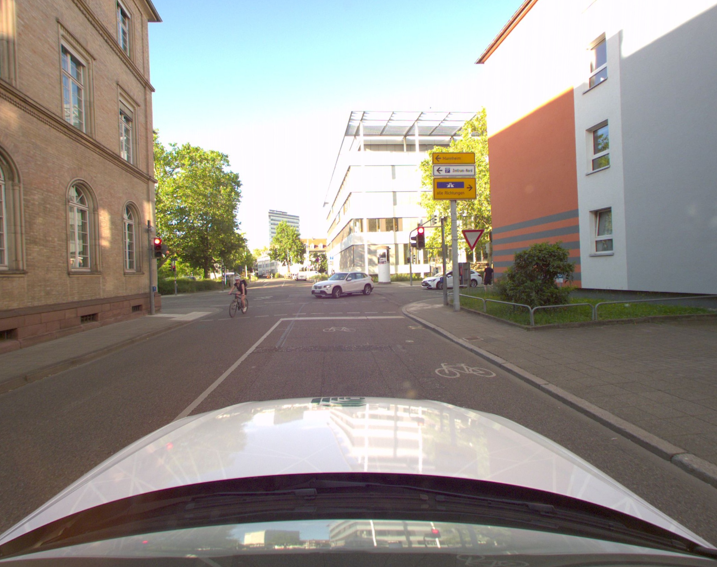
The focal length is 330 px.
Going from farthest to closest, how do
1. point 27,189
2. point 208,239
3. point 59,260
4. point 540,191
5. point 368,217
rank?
point 368,217, point 208,239, point 540,191, point 59,260, point 27,189

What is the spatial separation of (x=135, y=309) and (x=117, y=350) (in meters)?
6.15

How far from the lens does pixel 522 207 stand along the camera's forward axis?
15.3 metres

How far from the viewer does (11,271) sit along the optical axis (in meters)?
6.88

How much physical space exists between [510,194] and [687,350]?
464 inches

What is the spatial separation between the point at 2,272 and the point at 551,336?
38.8ft

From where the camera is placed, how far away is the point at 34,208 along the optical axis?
765 centimetres

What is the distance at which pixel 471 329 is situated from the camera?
850 centimetres

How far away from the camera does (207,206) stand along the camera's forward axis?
3365cm

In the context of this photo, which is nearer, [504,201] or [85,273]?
[85,273]

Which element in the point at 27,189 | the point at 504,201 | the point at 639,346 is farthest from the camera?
the point at 504,201

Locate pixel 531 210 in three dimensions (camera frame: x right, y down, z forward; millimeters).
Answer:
(7391, -3130, 14717)

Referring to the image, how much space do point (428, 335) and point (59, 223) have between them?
10.4 m

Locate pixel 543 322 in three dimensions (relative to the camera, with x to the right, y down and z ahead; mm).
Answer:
(4289, 879, 8138)

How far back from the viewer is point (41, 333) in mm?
7691

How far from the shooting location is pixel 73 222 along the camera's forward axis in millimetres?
9328

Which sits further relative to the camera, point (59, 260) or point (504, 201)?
point (504, 201)

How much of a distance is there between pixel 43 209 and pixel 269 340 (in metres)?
6.86

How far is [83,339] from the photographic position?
8.09 m

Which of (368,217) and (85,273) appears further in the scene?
(368,217)

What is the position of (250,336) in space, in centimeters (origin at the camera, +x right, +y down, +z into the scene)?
(-280, 133, 834)

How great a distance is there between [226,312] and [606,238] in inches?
582

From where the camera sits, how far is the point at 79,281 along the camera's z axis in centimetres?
924
